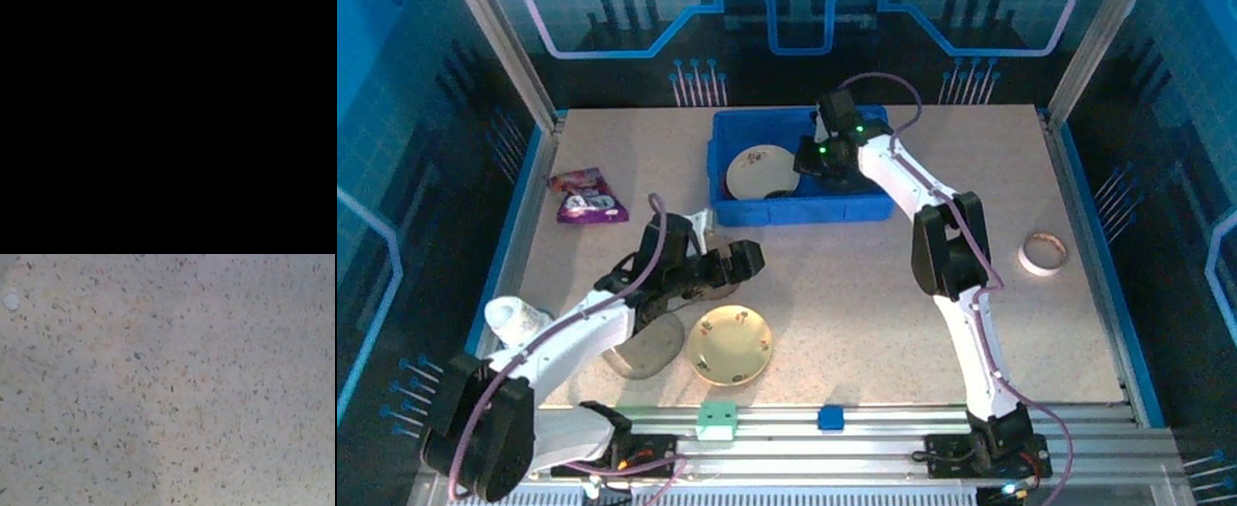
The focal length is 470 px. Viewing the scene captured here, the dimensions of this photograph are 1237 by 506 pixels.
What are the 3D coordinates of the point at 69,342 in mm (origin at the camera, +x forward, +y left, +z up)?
(227, 47, 18)

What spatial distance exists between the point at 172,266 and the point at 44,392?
10.9 cm

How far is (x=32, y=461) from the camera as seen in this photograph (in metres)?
0.21

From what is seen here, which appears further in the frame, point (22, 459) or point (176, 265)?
point (176, 265)

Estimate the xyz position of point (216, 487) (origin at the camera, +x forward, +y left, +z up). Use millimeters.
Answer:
(282, -29, -62)

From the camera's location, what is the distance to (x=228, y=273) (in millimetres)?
304

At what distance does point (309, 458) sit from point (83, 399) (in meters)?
0.19

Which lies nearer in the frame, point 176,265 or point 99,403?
point 99,403

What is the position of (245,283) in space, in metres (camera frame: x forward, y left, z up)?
(0.314, -0.053, 0.066)

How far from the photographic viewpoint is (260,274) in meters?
0.33

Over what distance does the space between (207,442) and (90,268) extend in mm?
121

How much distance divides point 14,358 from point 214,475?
136mm

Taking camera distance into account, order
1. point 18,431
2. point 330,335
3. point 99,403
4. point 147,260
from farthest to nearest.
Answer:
point 330,335
point 147,260
point 99,403
point 18,431

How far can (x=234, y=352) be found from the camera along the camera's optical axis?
302mm

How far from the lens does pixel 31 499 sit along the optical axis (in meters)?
0.21

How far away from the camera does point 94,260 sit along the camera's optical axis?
0.24m

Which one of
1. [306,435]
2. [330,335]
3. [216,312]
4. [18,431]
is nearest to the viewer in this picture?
[18,431]

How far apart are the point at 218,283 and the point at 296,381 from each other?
0.318 feet

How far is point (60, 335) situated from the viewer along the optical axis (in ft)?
0.74

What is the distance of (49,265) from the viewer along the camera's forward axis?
0.729 feet

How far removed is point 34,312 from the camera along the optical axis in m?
0.22

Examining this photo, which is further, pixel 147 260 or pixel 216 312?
pixel 216 312

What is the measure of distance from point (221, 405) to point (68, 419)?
0.10m
